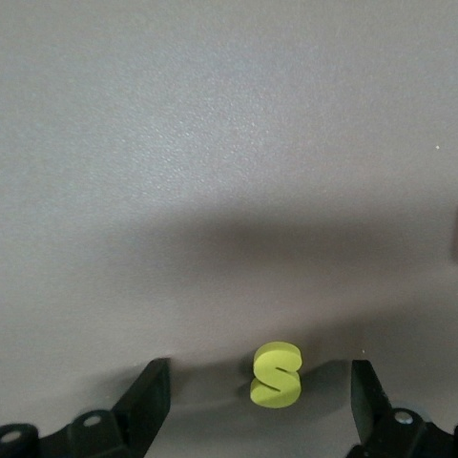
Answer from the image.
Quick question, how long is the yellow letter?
Approximately 2.6 cm

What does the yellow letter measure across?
Approximately 1.7 cm

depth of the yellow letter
Approximately 14.6 cm

